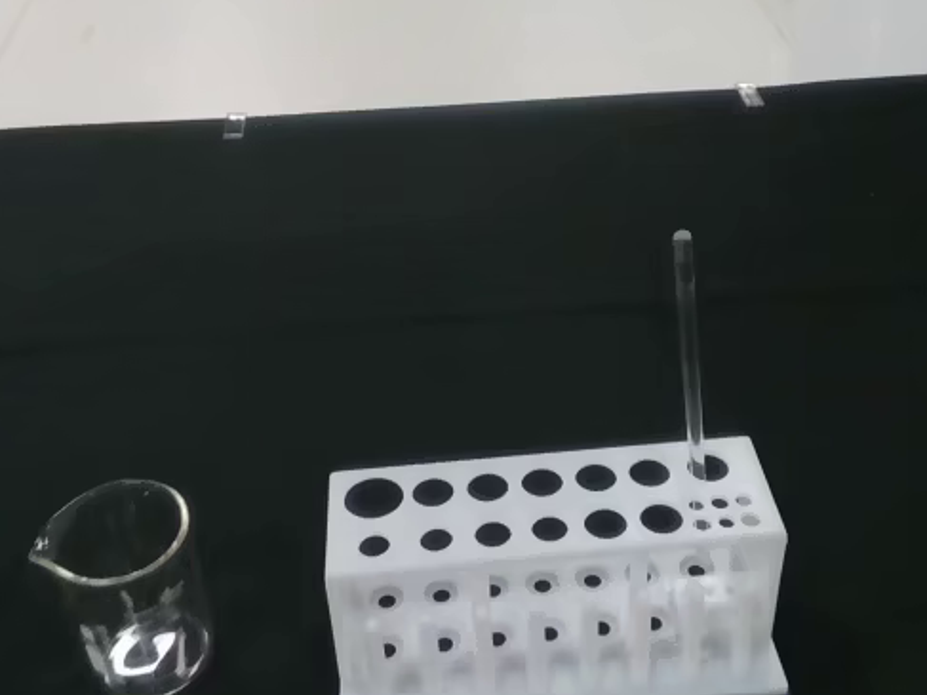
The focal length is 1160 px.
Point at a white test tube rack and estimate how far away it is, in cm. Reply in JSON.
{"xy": [556, 591], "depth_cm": 59.2}
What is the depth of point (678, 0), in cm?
313.8
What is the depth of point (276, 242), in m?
0.946
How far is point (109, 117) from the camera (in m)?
2.675
